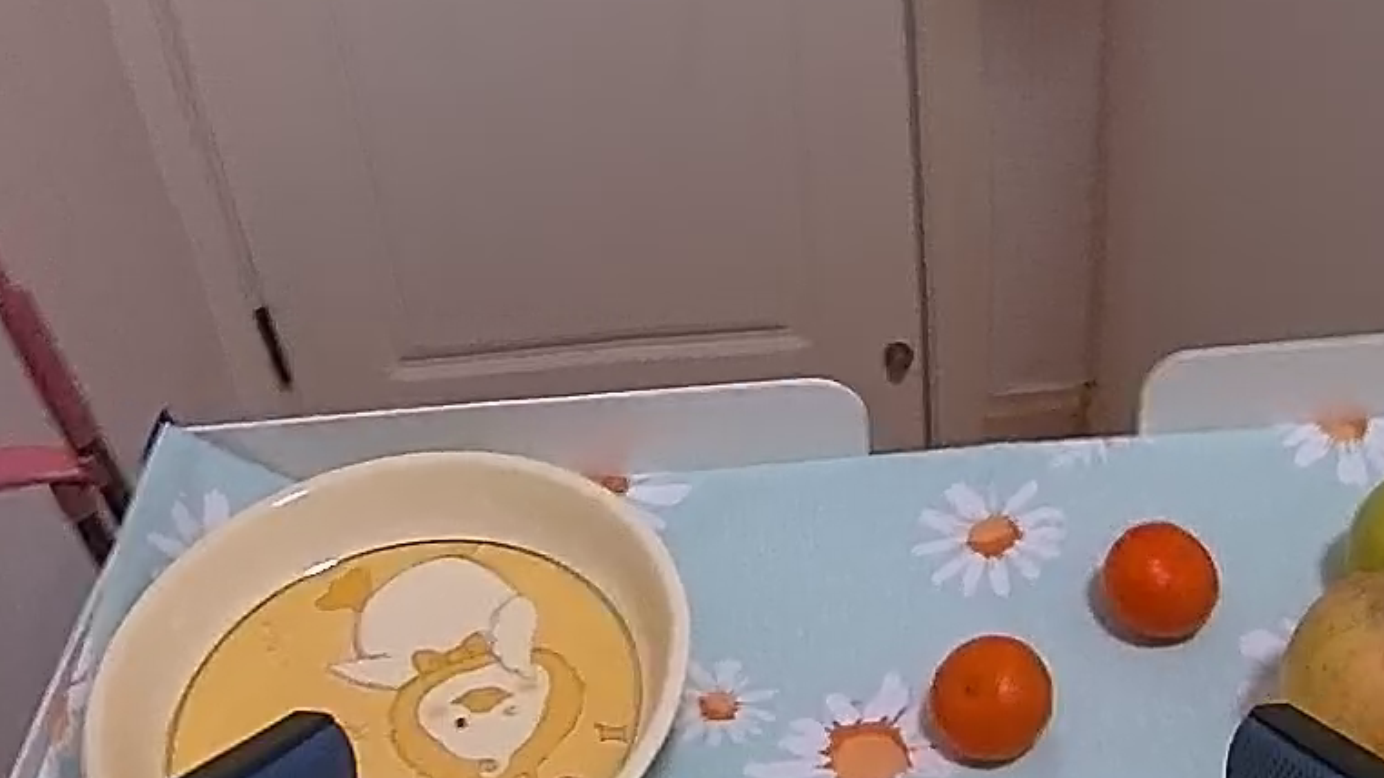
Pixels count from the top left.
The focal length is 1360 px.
The scene depth at the tomato located at [990, 697] is 15 in.
The cream-rimmed plate lies at roughly 18 in from the camera.
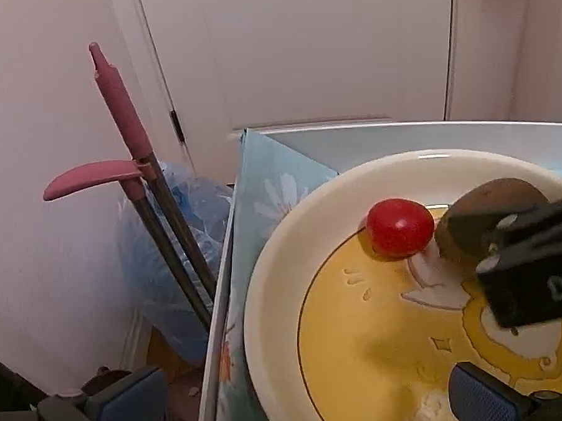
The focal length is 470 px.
The scene depth at the cream plate is 8 in.
The red cherry tomato located at [400, 225] lies at roughly 9 in from the camera.
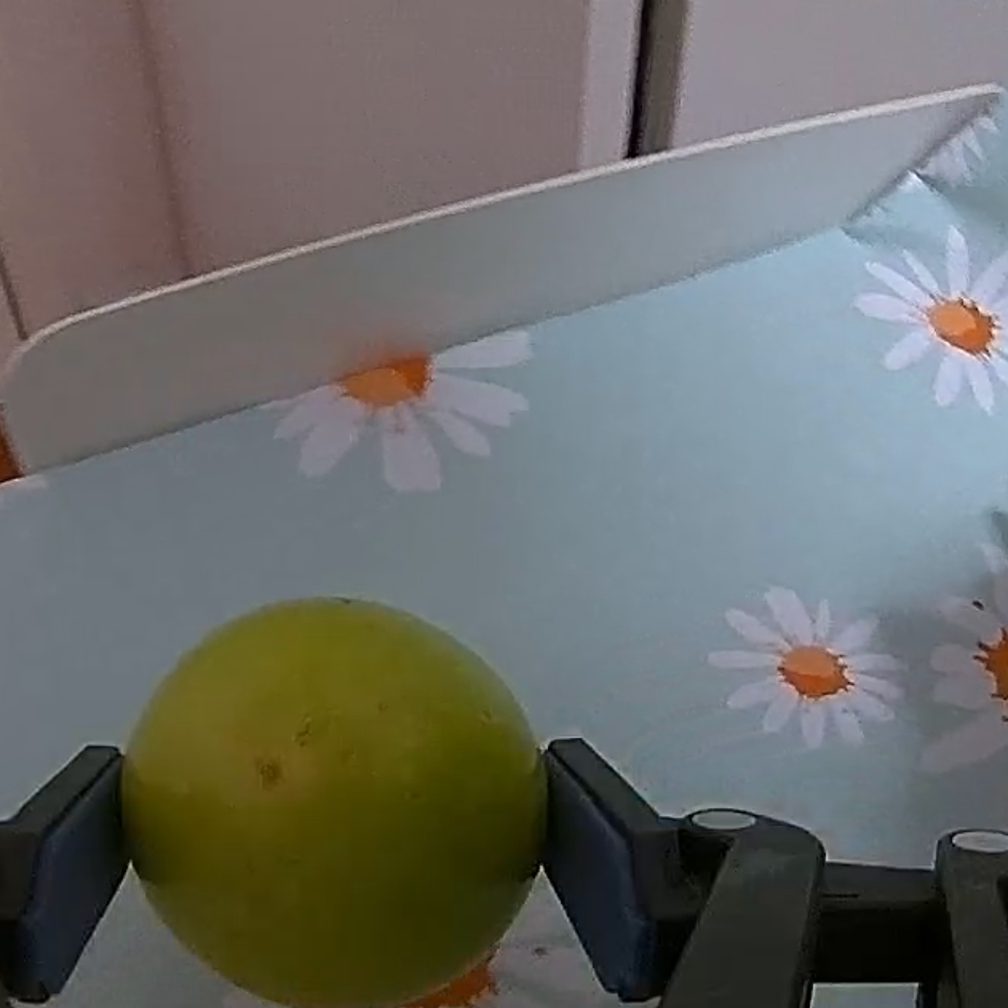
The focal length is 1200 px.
The scene depth at the green apple located at [336, 783] is 5 in.
